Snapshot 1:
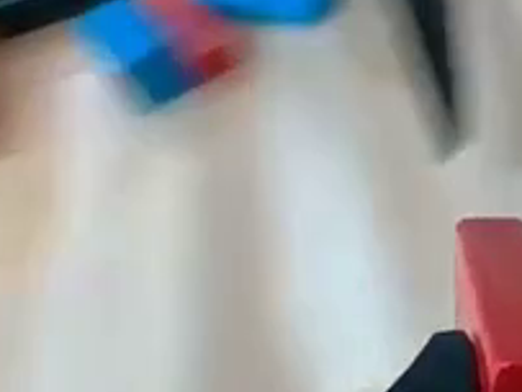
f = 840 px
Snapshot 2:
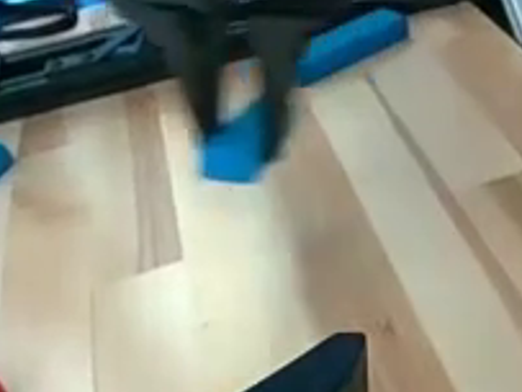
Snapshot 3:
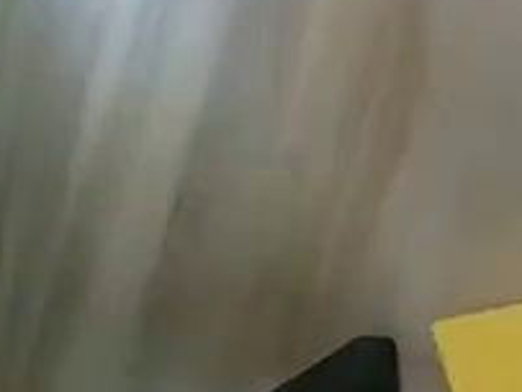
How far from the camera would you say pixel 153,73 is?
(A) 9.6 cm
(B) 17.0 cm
A
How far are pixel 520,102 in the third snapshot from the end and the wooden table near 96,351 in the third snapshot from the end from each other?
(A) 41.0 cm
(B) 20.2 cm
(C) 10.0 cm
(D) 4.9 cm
B
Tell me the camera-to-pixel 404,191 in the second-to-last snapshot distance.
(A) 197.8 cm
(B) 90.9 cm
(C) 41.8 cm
C
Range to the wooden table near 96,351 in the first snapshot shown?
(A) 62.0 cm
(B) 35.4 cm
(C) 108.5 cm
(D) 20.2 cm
B
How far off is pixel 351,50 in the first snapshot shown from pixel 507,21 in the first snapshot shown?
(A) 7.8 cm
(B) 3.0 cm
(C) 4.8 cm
A
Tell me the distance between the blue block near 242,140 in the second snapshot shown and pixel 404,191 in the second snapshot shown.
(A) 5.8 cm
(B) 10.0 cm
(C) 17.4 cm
B
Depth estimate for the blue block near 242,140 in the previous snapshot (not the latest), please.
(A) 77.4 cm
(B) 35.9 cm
B
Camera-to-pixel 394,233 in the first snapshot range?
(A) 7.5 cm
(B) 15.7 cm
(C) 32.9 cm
C
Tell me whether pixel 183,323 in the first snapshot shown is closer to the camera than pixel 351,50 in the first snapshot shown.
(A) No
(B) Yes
B
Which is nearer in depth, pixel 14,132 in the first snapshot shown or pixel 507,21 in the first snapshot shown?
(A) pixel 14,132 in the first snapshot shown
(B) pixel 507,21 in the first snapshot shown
B
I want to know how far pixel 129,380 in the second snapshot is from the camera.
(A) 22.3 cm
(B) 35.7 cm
B
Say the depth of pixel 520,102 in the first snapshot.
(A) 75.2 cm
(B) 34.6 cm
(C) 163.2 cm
B
